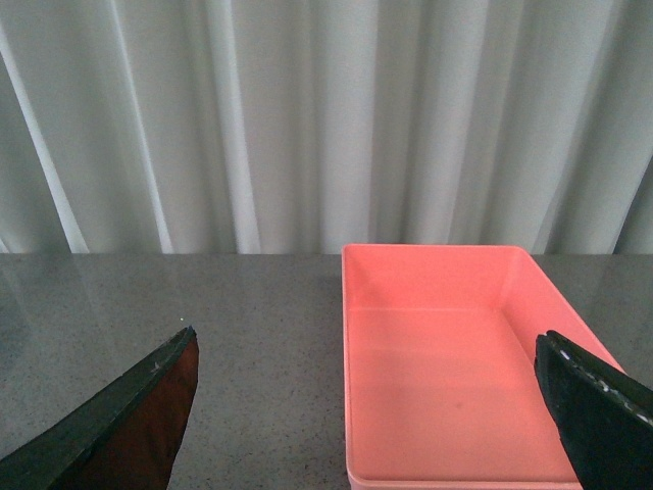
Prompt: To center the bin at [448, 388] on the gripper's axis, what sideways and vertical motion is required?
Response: Right 12.4 cm / down 28.3 cm.

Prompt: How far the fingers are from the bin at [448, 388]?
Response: Roughly 38.6 cm.

